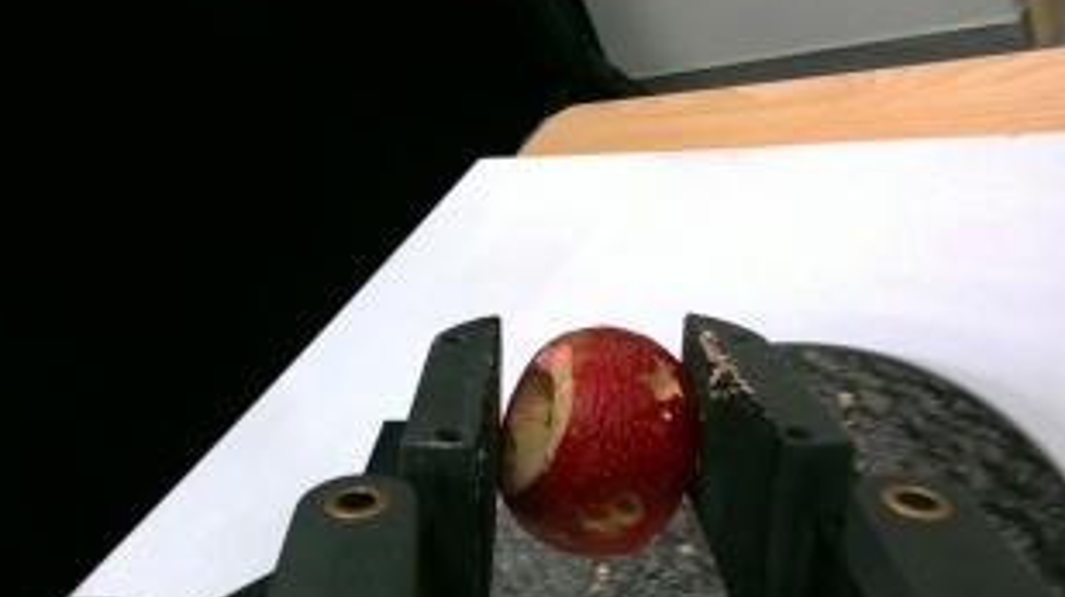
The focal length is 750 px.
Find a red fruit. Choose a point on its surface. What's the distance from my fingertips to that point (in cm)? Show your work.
Where the fingertips would meet: pixel (588, 353), depth: about 11.2 cm
Red fruit: pixel (597, 429), depth: about 8.6 cm
Ahead = object depth - fingertip depth = 8.6 - 11.2 = -2.6 cm
Right of the fingertips: about -0.1 cm
Down from the fingertips: about 0.7 cm
Total distance = sqrt(ahead^2 + right^2 + down^2) = sqrt((-2.6)^2 + (-0.1)^2 + 0.7^2) = 2.7 cm
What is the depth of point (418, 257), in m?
0.557
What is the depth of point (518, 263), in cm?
47.6
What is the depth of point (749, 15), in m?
1.364
